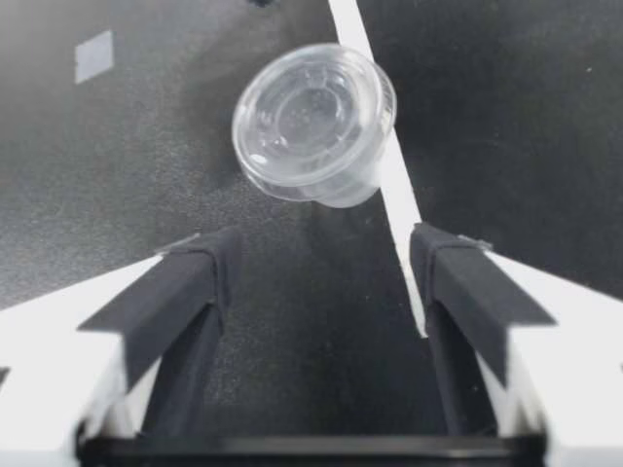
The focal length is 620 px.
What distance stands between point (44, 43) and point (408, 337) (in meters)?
0.207

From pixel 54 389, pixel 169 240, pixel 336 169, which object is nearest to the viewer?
pixel 54 389

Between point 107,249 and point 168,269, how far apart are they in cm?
12.6

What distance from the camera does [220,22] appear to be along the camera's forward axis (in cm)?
23.0

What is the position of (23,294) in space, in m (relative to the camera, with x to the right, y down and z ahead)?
(-0.099, 0.018, 0.216)

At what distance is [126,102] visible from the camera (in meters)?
0.234

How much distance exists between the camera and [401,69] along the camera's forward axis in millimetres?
194

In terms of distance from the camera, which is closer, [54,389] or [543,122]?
[54,389]

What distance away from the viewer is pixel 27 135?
24.8 cm

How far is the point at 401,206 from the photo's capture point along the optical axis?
176 mm

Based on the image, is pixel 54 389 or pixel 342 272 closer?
pixel 54 389

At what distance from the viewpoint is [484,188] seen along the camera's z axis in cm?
16.9

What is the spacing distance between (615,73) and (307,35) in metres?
0.098

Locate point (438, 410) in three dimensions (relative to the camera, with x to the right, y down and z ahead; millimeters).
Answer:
(32, 41, 151)

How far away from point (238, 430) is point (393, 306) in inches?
2.11

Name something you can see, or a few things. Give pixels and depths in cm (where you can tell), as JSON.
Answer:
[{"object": "thin white strip", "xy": [399, 209], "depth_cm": 17.6}, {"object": "cup", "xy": [313, 126]}]

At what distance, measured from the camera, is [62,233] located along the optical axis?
0.221 meters

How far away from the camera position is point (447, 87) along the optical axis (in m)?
0.186
